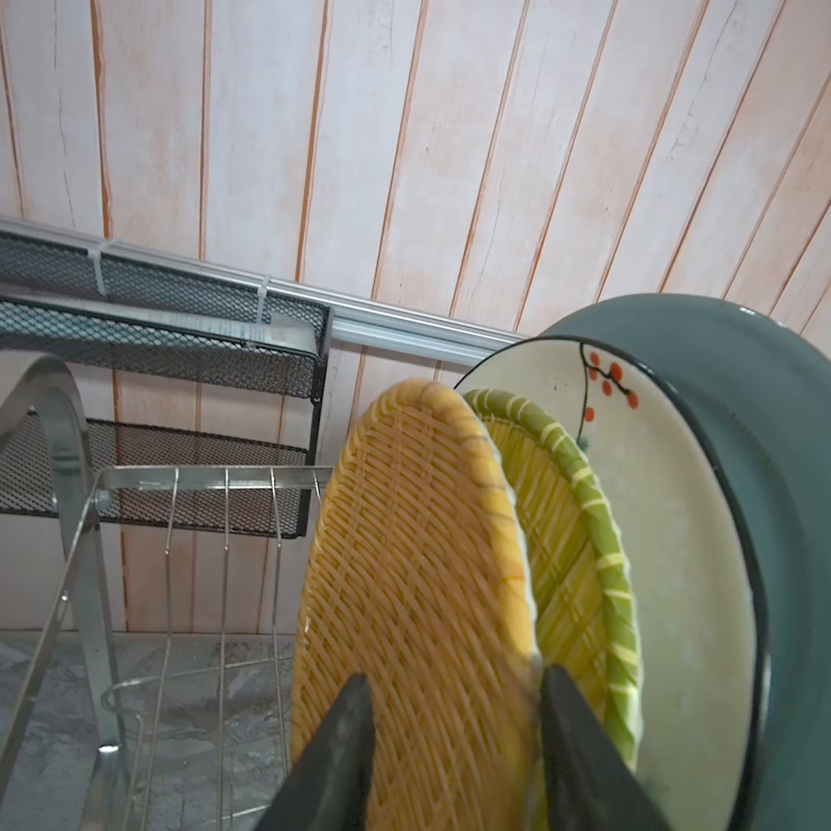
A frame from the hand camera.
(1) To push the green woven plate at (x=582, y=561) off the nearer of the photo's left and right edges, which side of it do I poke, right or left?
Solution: Left
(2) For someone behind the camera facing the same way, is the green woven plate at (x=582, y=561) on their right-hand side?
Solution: Yes
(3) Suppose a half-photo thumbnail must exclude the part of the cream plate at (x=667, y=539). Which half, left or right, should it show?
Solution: Left
